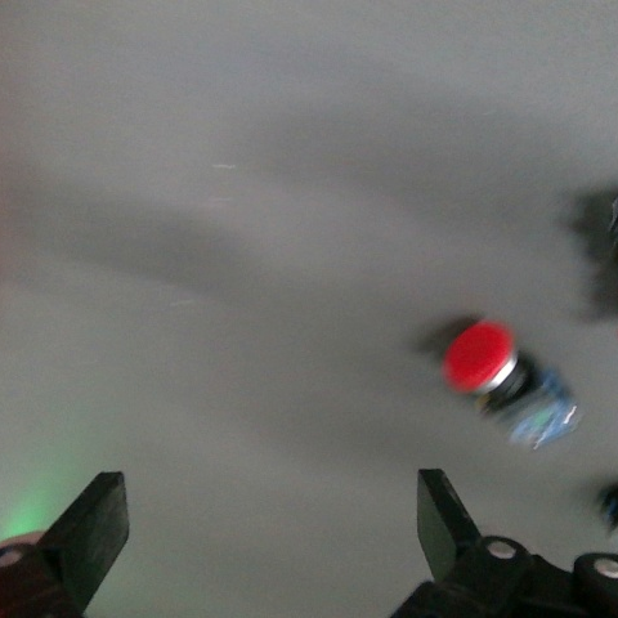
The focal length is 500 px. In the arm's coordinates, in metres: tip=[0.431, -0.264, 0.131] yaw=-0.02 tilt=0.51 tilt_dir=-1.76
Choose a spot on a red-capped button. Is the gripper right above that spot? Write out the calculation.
Red-capped button: at (479, 350)
Going straight down, the gripper lands at: (307, 290)
Offset right in the image ≈ 0.096 m
Offset up in the image ≈ -0.028 m
Image right, in the arm's axes = (cos(yaw), sin(yaw)) = (cos(-0.02), sin(-0.02)) = (1.000, -0.020)
Image up, in the arm's axes = (-sin(yaw), cos(yaw)) = (0.020, 1.000)
Move = offset right × image right + offset up × image up = 0.096 × (1.000, -0.020) + (-0.028) × (0.020, 1.000) = (0.095, -0.030) m
New position = tip + move = (0.431, -0.264) + (0.095, -0.030) = (0.526, -0.294) m
Length of the move = √(0.095² + (-0.030)²) = 0.100 m
Lined up (within 0.02 m)? 0.100 ≥ 0.02, so no
